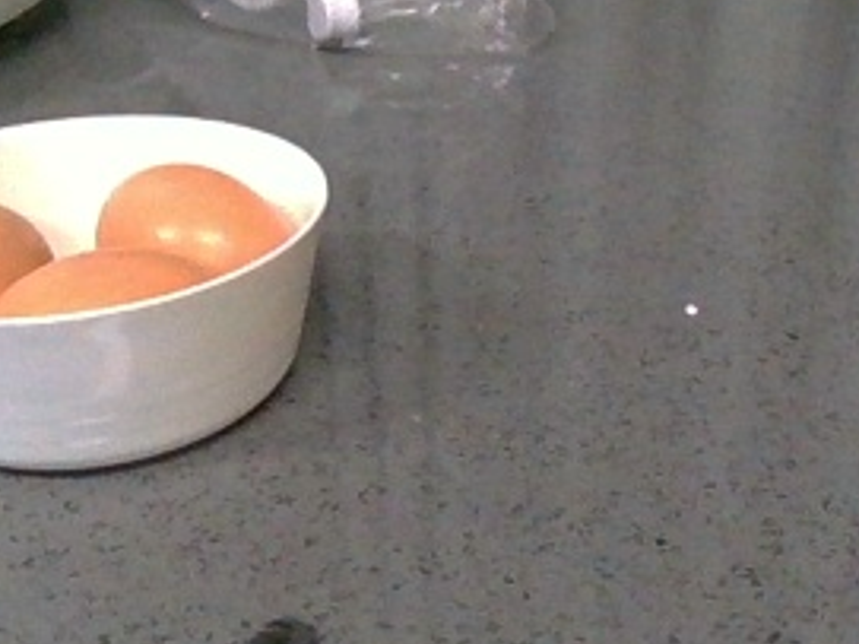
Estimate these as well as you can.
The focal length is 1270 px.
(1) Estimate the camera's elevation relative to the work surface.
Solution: 16.8 cm
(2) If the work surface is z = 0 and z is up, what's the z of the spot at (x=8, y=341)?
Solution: 4.4 cm
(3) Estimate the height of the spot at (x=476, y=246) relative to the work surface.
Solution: 0.0 cm
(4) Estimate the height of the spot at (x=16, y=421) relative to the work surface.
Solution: 2.1 cm
